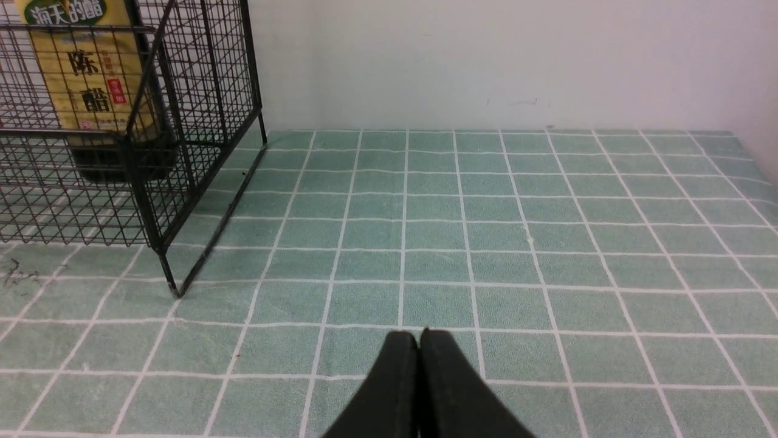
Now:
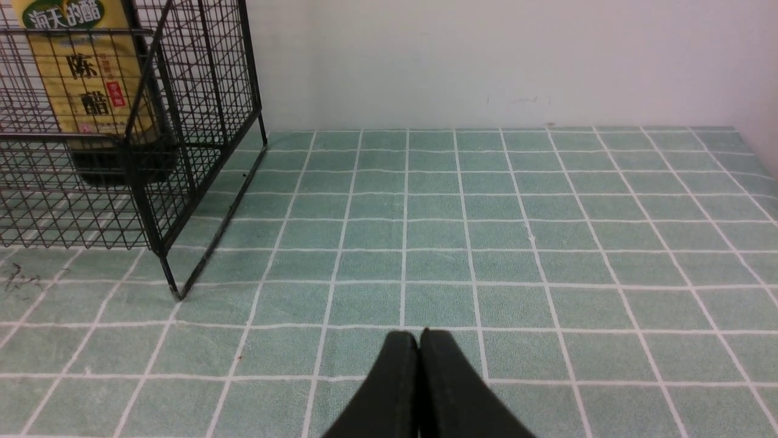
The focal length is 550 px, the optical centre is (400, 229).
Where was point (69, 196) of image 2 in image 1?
[69, 192]
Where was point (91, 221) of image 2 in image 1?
[90, 217]
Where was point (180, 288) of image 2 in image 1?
[178, 286]
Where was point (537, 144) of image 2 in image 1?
[536, 146]
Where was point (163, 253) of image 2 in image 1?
[162, 251]
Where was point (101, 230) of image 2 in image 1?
[100, 226]
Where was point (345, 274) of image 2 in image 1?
[344, 273]
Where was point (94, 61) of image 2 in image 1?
[96, 57]
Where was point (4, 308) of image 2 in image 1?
[3, 303]
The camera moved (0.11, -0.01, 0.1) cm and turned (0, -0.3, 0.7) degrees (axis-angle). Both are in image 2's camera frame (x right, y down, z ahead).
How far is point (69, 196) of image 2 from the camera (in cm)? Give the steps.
Same point in image 1: (69, 192)
Lens distortion: small
Without the rotation = (69, 192) rotated by (0, 0.3, -0.7) degrees = (72, 196)
Shift in x = 72 - 69 = 3 px, too small to triangulate
Estimated depth ≈ 47.9 cm
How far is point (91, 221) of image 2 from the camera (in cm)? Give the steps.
Same point in image 1: (90, 217)
Lens distortion: small
Without the rotation = (90, 217) rotated by (0, 0.3, -0.7) degrees = (94, 221)
Shift in x = 94 - 91 = 3 px, too small to triangulate
Estimated depth ≈ 44.8 cm
